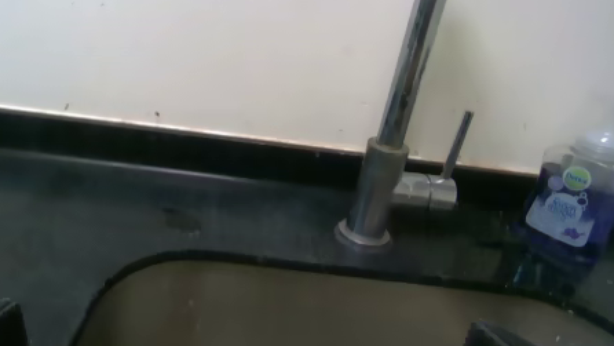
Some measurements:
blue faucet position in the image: not found
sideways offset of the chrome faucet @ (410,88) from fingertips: 13.3cm right
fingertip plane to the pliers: no pliers in this image
